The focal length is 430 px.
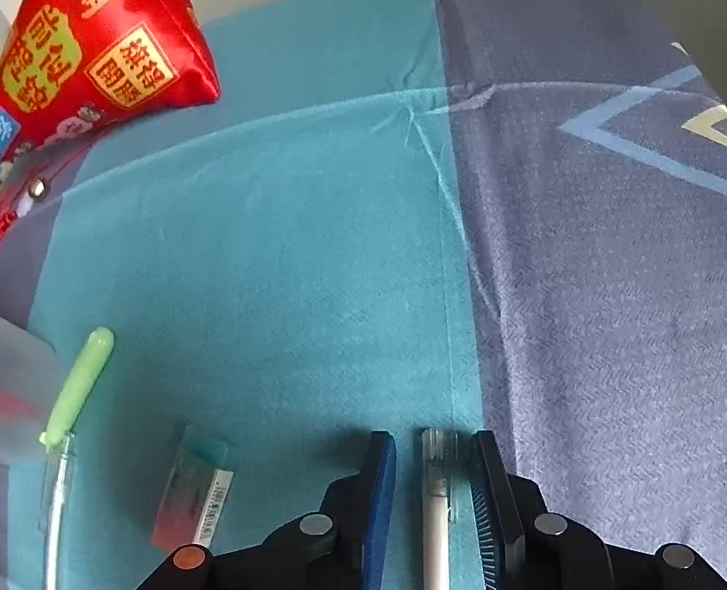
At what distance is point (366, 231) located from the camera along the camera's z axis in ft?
0.531

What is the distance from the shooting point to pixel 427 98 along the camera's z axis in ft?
0.610

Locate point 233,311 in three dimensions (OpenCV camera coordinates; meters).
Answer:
(-0.051, 0.006, 0.162)

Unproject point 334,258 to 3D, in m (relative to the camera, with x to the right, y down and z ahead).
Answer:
(-0.011, -0.014, 0.160)

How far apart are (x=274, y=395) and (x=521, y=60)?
0.199 metres

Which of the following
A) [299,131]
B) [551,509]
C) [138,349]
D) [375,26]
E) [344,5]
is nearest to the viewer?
[551,509]

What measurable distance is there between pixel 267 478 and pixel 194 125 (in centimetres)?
19.8

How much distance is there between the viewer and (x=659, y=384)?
112 millimetres

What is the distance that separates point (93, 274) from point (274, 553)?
19.2 cm

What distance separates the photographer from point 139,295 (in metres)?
0.180

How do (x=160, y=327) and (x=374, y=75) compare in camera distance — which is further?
(x=374, y=75)

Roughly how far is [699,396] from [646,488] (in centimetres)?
3.8

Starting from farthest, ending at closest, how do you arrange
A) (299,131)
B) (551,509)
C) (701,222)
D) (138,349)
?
1. (299,131)
2. (138,349)
3. (701,222)
4. (551,509)

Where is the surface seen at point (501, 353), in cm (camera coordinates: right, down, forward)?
(4.4, 1.9, 12.9)

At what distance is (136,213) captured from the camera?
20.4cm

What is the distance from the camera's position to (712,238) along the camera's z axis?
4.98 inches

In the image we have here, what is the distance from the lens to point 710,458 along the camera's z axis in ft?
0.316

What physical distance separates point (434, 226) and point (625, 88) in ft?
0.427

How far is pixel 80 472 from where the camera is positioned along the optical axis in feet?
0.493

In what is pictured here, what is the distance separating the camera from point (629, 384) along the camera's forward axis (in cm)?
11.4

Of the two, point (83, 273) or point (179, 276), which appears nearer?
point (179, 276)

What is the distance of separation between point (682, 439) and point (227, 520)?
0.157 m
